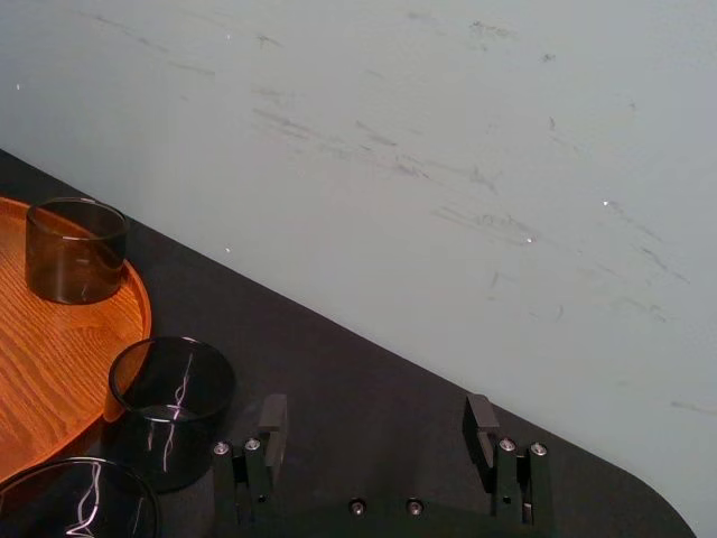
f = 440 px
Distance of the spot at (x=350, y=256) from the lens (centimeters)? Approximately 42.3 cm.
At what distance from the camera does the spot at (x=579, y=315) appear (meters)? Approximately 0.376 m.
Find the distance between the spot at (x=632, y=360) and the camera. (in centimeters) Approximately 37.5 cm.
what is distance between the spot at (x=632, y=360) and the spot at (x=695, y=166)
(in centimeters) Approximately 16.3 cm.
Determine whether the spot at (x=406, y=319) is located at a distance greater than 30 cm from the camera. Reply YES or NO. YES.
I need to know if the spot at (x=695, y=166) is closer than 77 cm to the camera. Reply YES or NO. YES.
